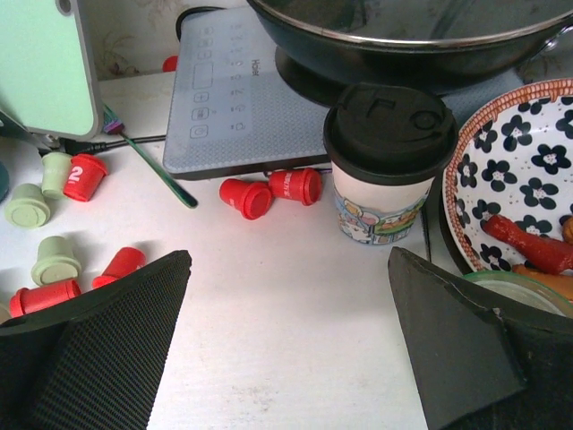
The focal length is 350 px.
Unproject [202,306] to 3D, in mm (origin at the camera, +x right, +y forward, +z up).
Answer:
(-72, 292, -75)

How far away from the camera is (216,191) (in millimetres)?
357

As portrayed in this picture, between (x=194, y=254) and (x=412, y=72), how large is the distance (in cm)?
23.3

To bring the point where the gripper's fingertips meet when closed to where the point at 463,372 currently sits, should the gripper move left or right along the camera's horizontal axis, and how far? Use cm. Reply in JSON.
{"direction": "right", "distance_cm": 4.8}

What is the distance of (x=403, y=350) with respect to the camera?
260mm

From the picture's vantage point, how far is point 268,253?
31.4cm

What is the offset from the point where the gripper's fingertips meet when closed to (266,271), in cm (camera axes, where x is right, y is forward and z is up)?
(-1.4, 15.6, -2.9)

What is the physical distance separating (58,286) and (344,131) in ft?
0.849

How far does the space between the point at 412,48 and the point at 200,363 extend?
27.0cm

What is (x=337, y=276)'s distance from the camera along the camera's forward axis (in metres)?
0.297

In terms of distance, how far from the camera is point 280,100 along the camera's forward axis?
35.2cm

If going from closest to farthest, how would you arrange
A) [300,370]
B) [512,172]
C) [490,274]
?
[490,274]
[300,370]
[512,172]

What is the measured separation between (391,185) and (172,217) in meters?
0.219

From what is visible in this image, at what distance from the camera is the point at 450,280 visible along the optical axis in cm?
10.3

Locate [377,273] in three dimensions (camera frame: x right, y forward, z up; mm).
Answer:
(74, 294, -47)

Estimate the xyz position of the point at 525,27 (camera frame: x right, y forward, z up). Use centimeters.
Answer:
(15.2, 22.4, 12.2)

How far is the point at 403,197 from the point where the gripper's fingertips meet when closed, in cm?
12.5

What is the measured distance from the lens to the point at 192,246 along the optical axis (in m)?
0.325

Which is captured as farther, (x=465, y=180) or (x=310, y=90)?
(x=310, y=90)

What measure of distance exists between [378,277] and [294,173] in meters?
0.118

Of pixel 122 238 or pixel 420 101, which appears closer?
pixel 420 101

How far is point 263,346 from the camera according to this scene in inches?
10.68

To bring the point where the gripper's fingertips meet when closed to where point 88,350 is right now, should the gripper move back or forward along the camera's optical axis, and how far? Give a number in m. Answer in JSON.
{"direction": "back", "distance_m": 0.070}

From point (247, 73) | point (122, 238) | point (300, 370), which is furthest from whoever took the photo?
point (247, 73)

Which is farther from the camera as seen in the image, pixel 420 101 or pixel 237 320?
pixel 237 320

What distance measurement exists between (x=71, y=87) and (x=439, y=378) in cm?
37.4

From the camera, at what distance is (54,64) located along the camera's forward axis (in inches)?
12.58
